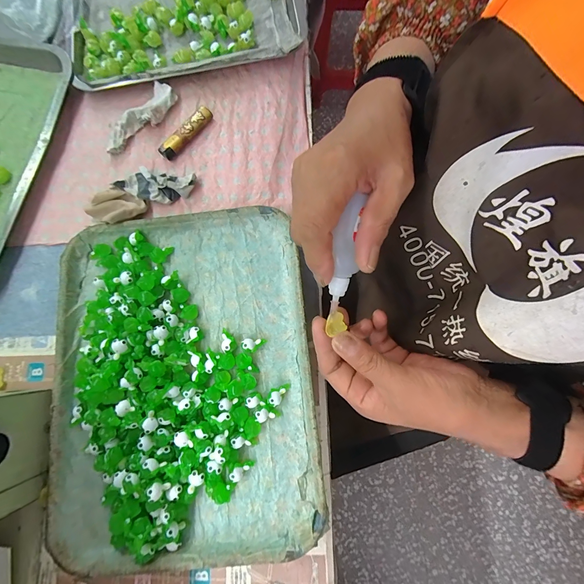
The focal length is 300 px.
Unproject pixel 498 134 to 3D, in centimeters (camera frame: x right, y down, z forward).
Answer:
(13.0, -9.9, 18.7)

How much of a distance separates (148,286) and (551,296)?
340mm

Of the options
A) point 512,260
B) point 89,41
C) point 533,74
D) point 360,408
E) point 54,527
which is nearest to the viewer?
point 533,74

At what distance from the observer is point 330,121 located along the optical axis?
1.160 meters

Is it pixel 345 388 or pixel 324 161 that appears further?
pixel 345 388

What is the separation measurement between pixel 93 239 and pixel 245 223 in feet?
0.579

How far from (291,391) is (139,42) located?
47.9 cm

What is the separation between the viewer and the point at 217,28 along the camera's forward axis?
15.26 inches

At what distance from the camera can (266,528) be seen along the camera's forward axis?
284 mm

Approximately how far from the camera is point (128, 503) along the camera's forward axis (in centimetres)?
27.3

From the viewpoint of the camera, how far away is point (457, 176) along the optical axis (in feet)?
0.744

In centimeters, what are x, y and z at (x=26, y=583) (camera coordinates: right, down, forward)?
(-25.4, 27.9, 28.5)

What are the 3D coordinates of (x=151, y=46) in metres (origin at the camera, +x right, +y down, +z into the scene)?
(-0.184, -0.322, 0.389)

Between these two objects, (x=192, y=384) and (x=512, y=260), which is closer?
(x=512, y=260)

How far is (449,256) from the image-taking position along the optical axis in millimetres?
265

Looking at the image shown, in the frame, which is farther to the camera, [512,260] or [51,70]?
[51,70]

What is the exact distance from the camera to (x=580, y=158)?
0.162 metres

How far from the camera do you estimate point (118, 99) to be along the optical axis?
0.385m

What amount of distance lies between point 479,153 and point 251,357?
0.850 feet

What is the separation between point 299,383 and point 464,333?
0.521 feet

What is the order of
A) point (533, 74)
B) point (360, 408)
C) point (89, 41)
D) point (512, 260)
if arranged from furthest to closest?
point (89, 41), point (360, 408), point (512, 260), point (533, 74)

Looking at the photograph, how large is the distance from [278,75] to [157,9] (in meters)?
0.175

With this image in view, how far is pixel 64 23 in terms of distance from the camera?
0.383m
